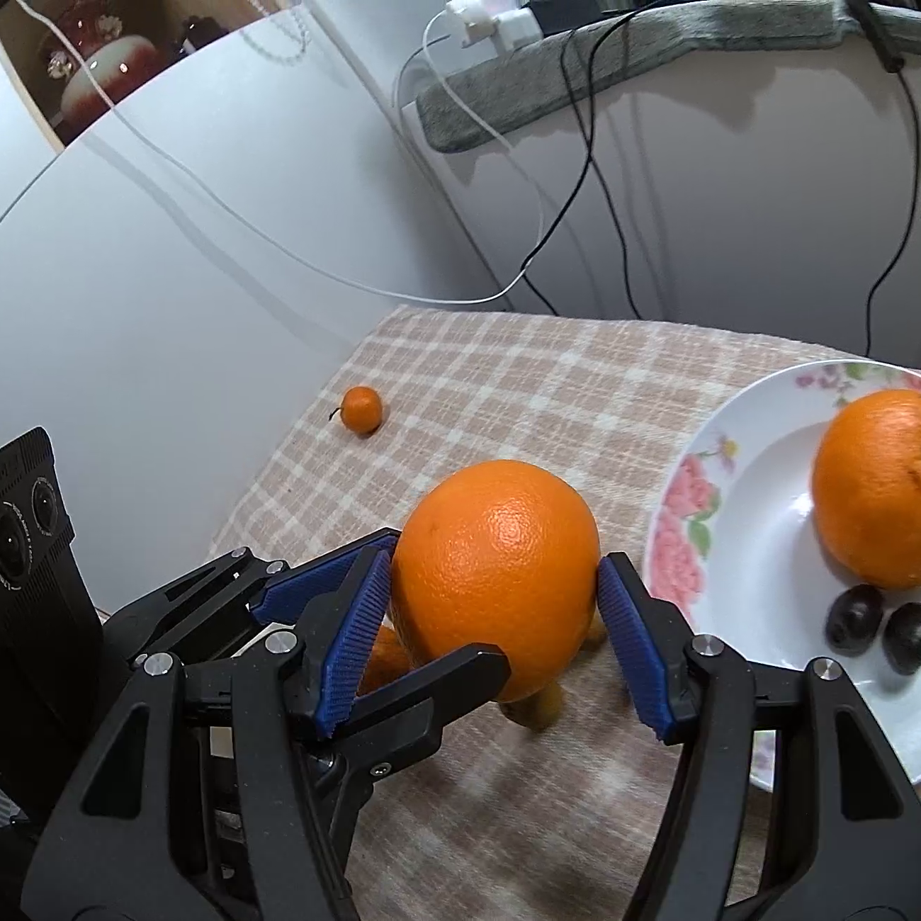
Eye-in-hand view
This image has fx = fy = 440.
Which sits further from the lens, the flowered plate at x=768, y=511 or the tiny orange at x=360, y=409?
The tiny orange, by depth.
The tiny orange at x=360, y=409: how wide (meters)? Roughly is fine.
Around 0.04m, I'd say.
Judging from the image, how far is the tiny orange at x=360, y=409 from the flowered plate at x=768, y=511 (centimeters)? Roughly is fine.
I'd say 28cm.
